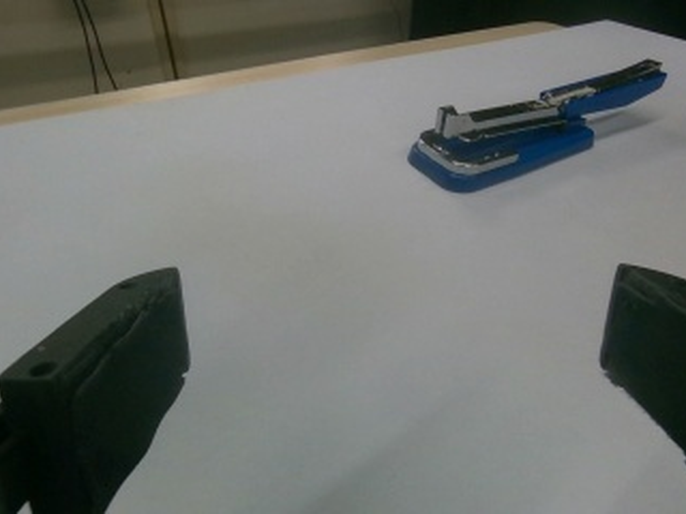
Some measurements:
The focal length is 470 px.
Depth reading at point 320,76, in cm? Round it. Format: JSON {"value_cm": 42}
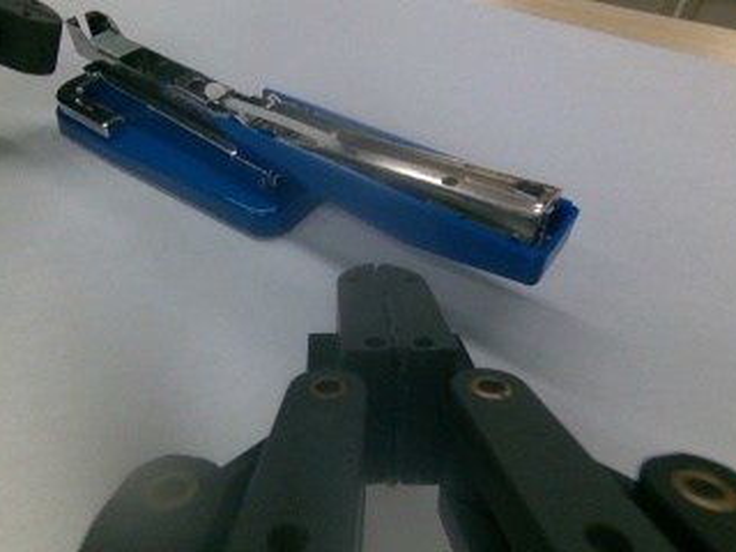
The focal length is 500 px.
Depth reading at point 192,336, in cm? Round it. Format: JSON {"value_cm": 14}
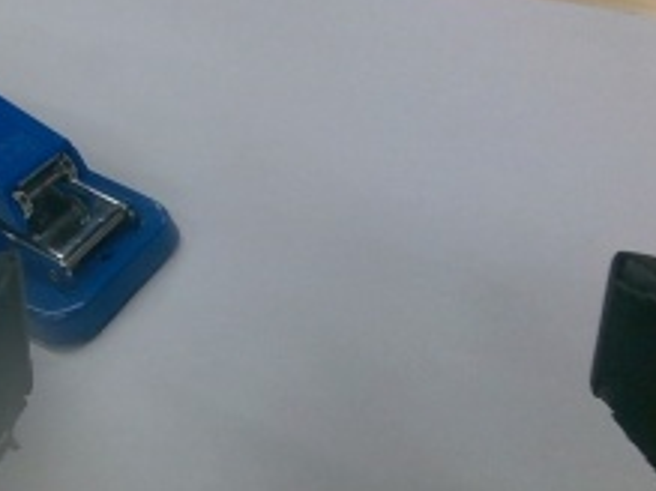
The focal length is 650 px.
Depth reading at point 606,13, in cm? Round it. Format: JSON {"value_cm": 27}
